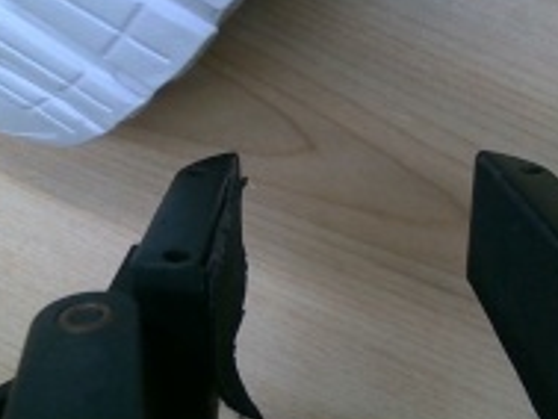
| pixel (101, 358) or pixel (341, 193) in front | pixel (101, 358) |
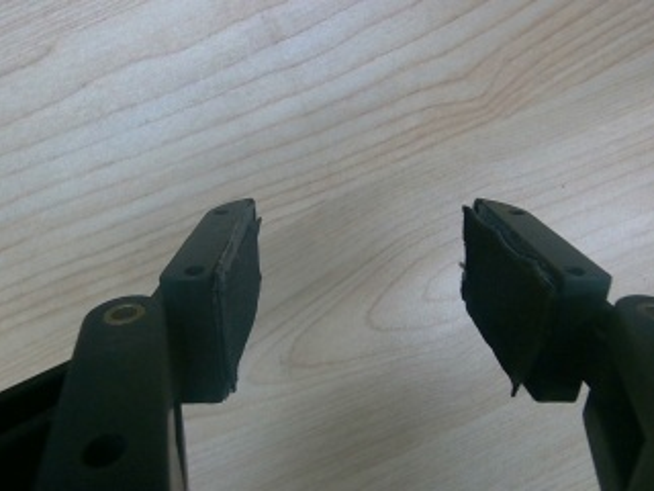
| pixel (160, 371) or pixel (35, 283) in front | pixel (160, 371) |
